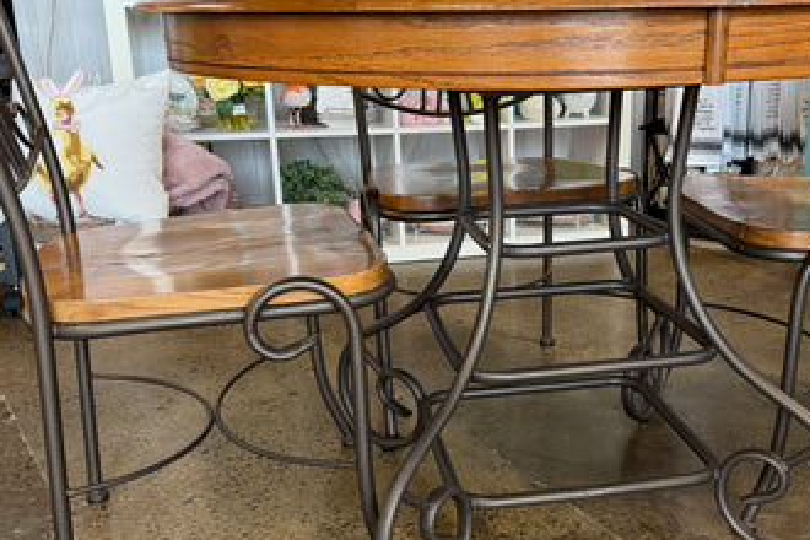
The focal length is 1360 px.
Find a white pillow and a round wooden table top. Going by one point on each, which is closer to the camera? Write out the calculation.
White pillow: pixel (106, 148), depth ≈ 334.5 cm
Round wooden table top: pixel (565, 33), depth ≈ 186.2 cm
Comparison: 186.2 < 334.5
Answer: round wooden table top
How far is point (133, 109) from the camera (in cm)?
338.3
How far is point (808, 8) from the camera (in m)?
1.883
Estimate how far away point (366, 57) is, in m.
1.879
